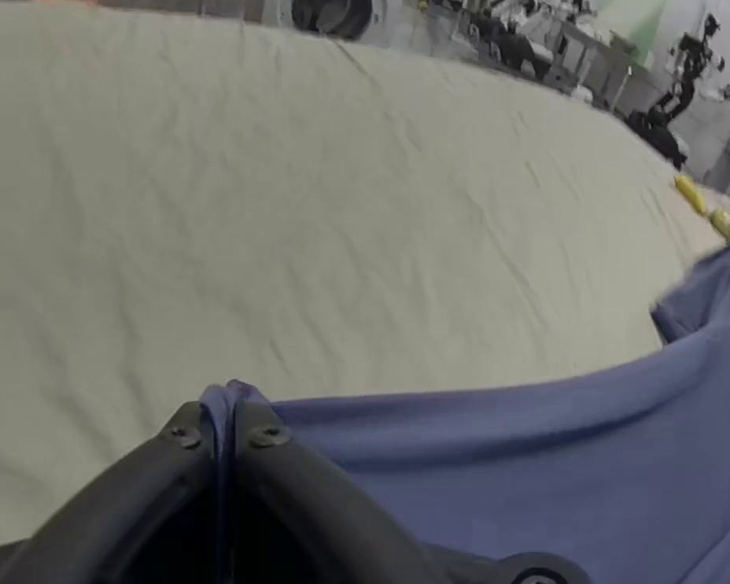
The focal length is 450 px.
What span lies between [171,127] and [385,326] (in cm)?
27.3

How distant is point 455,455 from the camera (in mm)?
204

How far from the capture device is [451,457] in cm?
20.2

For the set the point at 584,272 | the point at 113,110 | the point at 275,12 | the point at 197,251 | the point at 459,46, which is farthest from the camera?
the point at 459,46

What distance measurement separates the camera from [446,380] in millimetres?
291

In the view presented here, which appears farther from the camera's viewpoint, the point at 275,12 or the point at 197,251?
the point at 275,12

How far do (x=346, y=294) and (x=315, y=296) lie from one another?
0.078ft

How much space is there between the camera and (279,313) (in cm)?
27.4

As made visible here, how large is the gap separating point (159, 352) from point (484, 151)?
0.51 metres

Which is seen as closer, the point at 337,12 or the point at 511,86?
the point at 511,86

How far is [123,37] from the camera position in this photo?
1.658ft

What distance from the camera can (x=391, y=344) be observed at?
0.29m

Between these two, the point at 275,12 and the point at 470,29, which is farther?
the point at 470,29

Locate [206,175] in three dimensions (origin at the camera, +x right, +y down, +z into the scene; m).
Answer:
(-0.128, -0.095, 0.339)

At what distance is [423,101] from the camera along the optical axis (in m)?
0.66

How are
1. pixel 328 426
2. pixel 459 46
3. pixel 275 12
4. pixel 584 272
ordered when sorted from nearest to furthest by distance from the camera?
pixel 328 426 < pixel 584 272 < pixel 275 12 < pixel 459 46

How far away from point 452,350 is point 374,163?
22.9 cm

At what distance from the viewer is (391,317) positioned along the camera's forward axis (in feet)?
1.02

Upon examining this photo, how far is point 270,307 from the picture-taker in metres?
0.28

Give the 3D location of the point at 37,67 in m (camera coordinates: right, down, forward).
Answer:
(-0.371, -0.260, 0.371)

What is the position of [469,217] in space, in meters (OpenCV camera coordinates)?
(0.106, -0.070, 0.444)

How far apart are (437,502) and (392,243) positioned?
22.3cm

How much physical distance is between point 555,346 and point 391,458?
8.76 inches
